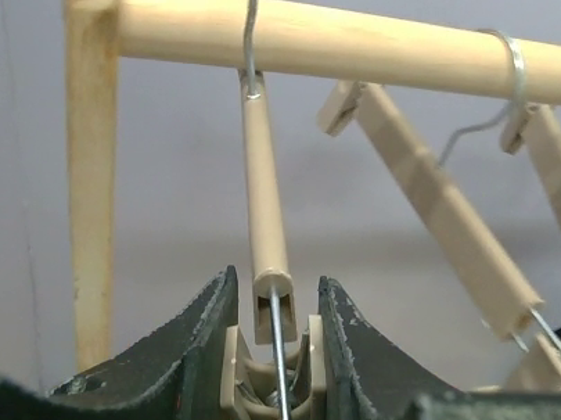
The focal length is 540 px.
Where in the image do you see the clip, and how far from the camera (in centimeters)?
(270, 404), 12.4 centimeters

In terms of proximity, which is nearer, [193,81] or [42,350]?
[193,81]

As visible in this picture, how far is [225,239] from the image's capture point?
1.859 feet

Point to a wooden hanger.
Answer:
(265, 193)

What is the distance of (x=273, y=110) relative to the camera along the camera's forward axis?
1.595 ft

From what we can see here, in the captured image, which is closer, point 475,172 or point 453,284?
point 475,172

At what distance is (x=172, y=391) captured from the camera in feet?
0.244

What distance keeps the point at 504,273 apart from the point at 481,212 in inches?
14.96

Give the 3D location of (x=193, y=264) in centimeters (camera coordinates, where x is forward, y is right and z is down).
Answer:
(58.1, -9.3, 5.8)

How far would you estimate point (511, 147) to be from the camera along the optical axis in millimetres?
439

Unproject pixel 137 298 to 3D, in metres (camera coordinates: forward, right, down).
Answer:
(0.603, -0.157, 0.098)

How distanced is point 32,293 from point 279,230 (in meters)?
0.498

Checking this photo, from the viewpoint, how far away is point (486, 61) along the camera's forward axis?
239 mm

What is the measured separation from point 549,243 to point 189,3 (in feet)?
1.926

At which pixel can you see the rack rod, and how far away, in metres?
(416, 45), 0.227 metres

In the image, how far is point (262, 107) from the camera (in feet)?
0.636

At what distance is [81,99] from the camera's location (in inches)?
7.64

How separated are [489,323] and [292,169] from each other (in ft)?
1.008

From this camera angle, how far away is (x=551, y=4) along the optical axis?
1.603ft

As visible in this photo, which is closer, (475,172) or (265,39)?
(265,39)
